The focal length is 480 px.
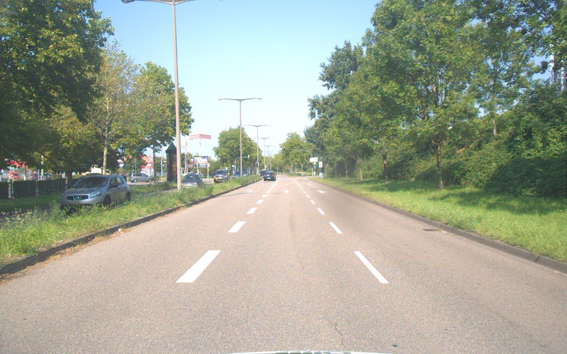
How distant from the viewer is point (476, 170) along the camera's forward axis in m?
27.8

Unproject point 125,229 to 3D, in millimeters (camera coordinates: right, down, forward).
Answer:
(-4390, 1437, 12904)

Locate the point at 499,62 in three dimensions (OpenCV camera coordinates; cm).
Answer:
(624, -314, 1406)

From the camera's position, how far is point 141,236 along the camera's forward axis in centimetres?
1190

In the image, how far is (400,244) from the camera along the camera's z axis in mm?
10962

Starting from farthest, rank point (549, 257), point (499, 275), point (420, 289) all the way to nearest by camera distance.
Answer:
1. point (549, 257)
2. point (499, 275)
3. point (420, 289)

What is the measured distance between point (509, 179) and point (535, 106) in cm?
633

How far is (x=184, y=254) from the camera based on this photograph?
926 centimetres

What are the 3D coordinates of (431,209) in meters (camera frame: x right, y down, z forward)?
(4.95, 1.18, 16.44)

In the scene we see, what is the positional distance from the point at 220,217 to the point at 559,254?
11.4m

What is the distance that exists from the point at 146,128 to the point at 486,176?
118ft

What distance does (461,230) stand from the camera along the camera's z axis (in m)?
12.6

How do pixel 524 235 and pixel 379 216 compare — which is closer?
pixel 524 235

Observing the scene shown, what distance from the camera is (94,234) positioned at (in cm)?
1094

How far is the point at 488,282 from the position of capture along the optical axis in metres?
7.06

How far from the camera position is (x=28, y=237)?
9.49 meters

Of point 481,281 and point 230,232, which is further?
point 230,232

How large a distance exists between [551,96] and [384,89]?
8930mm

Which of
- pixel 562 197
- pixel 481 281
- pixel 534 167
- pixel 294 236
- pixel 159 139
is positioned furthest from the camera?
pixel 159 139

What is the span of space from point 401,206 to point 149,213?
1008cm

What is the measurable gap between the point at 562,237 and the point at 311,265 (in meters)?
4.74

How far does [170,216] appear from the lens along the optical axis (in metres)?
17.1

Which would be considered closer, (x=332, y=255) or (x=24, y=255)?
(x=24, y=255)
